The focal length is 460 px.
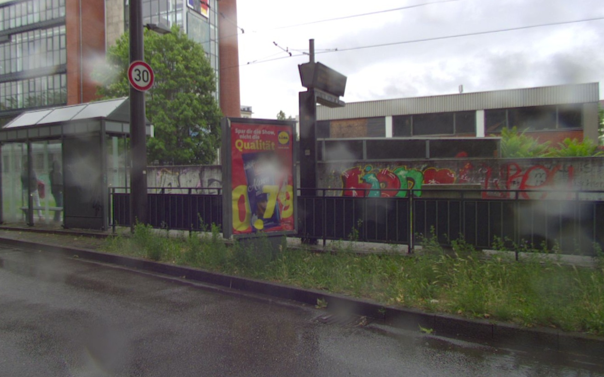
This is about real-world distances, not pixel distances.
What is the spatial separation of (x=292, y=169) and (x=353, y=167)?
10.1 metres

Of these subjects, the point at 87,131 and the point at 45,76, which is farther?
the point at 45,76

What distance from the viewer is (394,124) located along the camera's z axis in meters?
23.6

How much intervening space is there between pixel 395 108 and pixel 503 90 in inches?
185

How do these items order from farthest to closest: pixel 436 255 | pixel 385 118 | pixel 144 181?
pixel 385 118 → pixel 144 181 → pixel 436 255

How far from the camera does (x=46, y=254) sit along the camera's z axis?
9.16 meters

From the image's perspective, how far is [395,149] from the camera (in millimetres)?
17410

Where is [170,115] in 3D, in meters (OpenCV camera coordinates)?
(-9.05, -4.88, 30.69)

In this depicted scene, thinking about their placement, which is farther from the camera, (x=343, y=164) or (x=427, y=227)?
(x=343, y=164)

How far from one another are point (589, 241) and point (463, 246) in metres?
1.50

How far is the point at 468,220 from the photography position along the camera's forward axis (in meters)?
7.15

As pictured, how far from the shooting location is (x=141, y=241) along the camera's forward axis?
8.36 meters

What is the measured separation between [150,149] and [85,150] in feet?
66.9

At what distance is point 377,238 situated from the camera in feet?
24.8

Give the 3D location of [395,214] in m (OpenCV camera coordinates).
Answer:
(1.45, 0.39, 7.56)

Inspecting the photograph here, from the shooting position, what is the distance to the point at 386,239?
7604 millimetres

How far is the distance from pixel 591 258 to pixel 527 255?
4.07ft

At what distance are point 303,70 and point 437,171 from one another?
9.95 meters

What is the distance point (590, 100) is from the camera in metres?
21.1

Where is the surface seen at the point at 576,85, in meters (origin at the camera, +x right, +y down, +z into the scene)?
(11.56, -4.30, 21.27)

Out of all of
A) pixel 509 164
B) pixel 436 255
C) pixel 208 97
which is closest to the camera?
pixel 436 255

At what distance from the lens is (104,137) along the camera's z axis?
9954 millimetres
